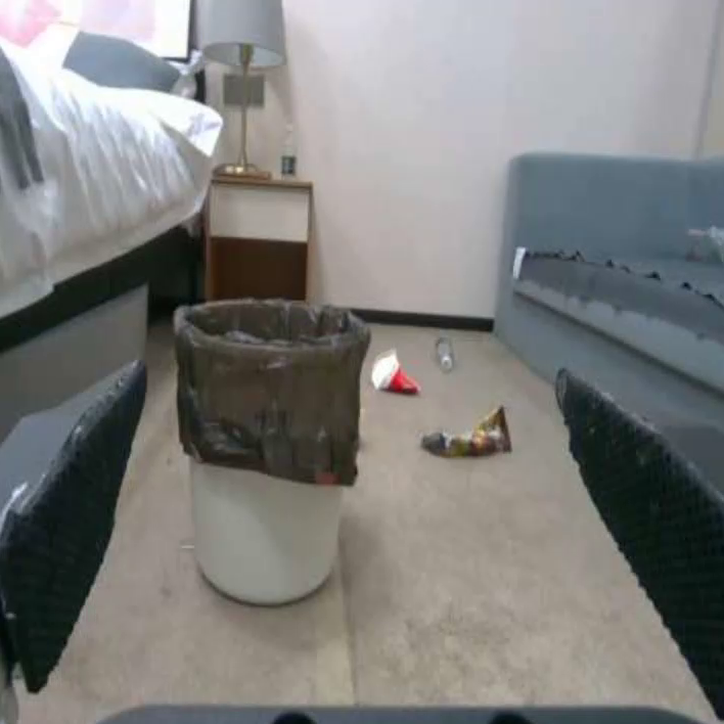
1. What would you say the width of the trash can is? Answer in a sentence.
That'd be about 199 mm.
2. please estimate depth for the trash can
Answer in a sentence.
The camera is 531 mm from the trash can.
